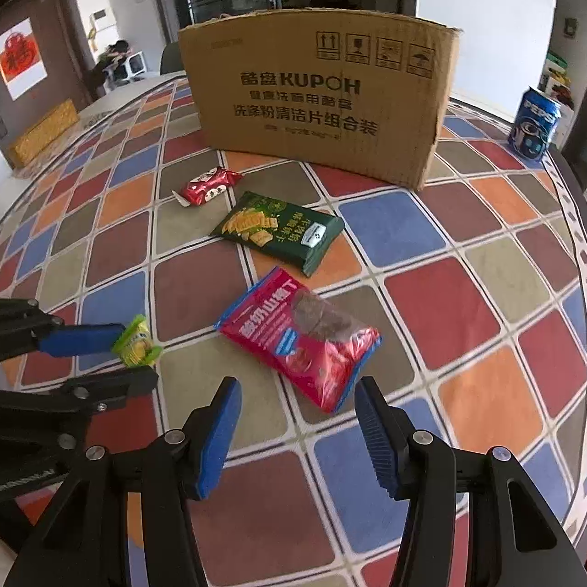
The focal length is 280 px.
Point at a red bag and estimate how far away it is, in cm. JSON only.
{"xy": [301, 342], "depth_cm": 14.3}
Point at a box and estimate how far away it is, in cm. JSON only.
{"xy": [319, 93], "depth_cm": 16.9}
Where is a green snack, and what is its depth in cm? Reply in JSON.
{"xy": [136, 343], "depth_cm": 13.5}
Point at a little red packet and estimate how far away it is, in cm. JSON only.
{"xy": [209, 187], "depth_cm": 21.5}
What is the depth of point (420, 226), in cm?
19.8
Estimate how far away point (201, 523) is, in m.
0.110
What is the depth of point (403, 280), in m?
0.175
